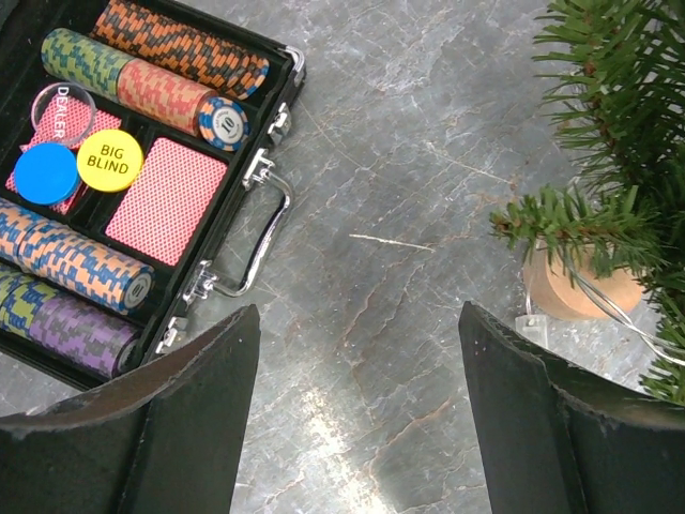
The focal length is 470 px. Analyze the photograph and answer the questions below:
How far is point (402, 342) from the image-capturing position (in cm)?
35.9

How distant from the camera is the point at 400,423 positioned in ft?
1.143

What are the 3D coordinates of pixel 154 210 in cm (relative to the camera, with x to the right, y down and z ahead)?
(-14.5, -3.6, 36.6)

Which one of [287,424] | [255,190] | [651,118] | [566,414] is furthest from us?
[255,190]

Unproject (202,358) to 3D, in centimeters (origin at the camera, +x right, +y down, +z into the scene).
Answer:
(-3.0, 2.2, 10.2)

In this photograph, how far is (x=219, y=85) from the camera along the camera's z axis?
0.374 metres

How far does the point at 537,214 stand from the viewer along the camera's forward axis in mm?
137

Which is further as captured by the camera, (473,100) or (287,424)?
(473,100)

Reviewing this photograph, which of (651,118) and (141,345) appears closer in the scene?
(651,118)

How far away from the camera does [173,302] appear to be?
13.29 inches

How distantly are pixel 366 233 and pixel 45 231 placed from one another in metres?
0.236

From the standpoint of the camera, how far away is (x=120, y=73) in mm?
361

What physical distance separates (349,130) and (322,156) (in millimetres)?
33

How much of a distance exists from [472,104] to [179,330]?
29.9 centimetres

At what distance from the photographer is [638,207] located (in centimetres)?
18.5

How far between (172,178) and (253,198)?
0.207 feet

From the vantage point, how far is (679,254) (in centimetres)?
18.4

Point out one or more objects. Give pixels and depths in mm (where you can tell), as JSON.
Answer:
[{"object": "poker case", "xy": [258, 161], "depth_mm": 356}, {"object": "thin pale wire", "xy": [652, 342]}]
